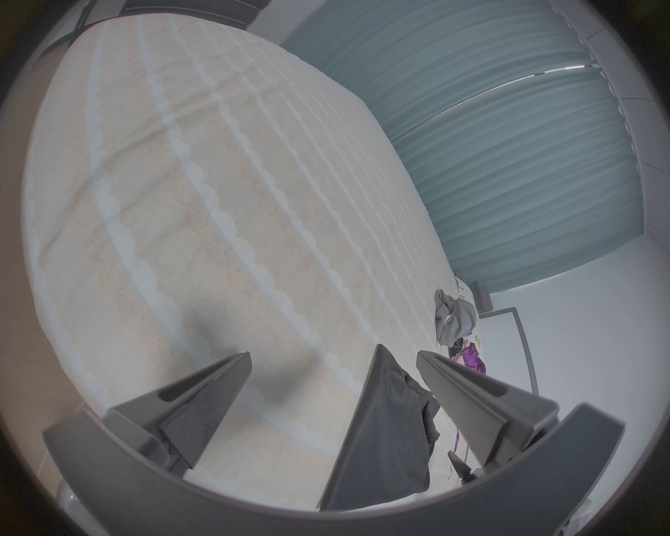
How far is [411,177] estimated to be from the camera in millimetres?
1329

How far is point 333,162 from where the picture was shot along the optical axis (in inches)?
12.17

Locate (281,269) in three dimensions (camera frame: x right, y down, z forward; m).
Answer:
(-0.050, 0.002, 0.169)

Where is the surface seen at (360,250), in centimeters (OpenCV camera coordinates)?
(4.2, -2.8, 28.4)

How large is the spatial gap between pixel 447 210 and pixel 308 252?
157.3 centimetres

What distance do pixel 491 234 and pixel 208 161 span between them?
1846mm

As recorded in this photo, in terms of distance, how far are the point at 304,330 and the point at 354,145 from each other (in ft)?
1.534

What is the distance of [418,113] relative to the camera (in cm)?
103.9

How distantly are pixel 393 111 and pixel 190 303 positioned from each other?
1.705 metres

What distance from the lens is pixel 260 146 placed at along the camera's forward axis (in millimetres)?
188

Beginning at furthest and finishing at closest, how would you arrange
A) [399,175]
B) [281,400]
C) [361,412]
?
1. [399,175]
2. [361,412]
3. [281,400]

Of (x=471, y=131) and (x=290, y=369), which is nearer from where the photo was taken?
(x=290, y=369)

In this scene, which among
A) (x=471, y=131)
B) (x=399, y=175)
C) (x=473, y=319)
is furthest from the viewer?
(x=471, y=131)

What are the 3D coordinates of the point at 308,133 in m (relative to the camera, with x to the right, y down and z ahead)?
(-0.045, -0.239, 0.276)

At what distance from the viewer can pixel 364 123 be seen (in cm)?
65.3

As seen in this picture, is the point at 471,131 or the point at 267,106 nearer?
the point at 267,106

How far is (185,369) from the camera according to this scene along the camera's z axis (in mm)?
86

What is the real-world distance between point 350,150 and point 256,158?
0.293 m

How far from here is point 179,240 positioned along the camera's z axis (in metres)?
0.106

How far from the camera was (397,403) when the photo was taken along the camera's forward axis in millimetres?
222

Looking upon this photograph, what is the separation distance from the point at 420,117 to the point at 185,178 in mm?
1630

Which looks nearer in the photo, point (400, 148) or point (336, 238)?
point (336, 238)

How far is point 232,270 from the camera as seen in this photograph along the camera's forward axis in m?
0.133
